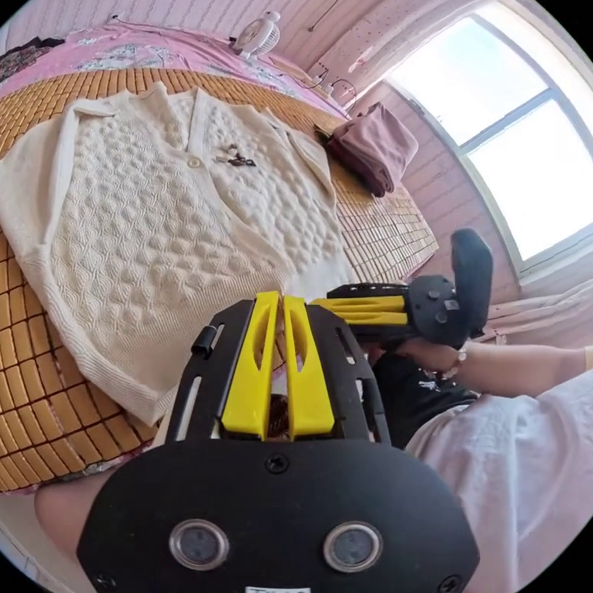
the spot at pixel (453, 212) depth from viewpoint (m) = 1.205
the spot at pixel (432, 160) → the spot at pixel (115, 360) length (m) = 1.808
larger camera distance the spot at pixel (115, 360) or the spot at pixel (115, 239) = spot at pixel (115, 239)
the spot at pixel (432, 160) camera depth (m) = 1.163
